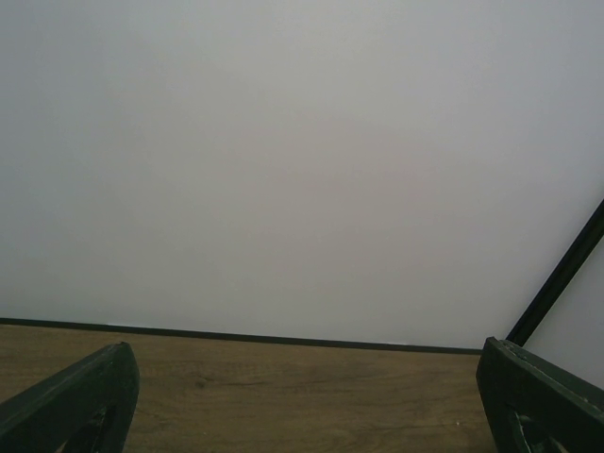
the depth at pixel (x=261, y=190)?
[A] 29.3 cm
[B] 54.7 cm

[B]

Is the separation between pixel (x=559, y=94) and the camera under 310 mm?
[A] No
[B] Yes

[A]

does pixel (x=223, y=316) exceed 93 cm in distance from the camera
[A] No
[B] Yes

[A]

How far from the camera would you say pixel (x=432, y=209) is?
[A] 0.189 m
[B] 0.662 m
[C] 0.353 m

[B]

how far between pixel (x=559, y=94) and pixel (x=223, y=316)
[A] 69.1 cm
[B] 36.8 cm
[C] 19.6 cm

[A]

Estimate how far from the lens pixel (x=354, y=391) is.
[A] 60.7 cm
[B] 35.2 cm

[A]

